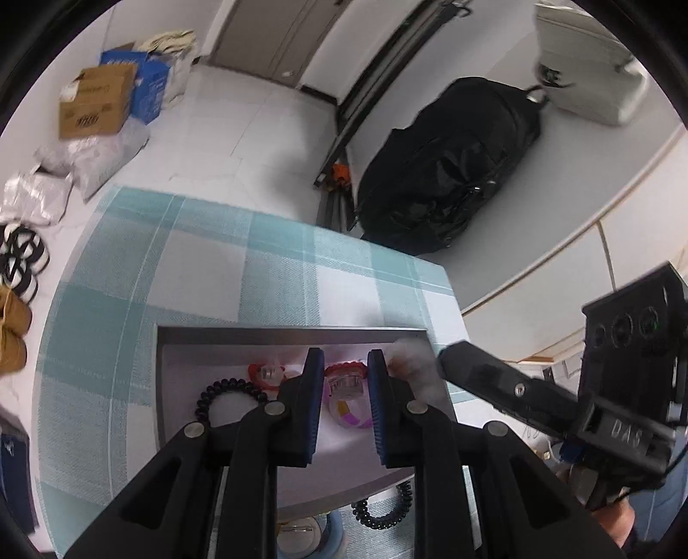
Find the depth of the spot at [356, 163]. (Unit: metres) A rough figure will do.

1.14 metres

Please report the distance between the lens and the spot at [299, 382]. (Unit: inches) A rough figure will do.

4 inches

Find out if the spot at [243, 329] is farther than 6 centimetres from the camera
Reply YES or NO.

YES

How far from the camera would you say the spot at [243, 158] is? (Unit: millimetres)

957 millimetres

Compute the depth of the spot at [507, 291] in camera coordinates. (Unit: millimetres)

436 millimetres

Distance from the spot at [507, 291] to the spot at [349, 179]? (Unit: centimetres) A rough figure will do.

88 centimetres

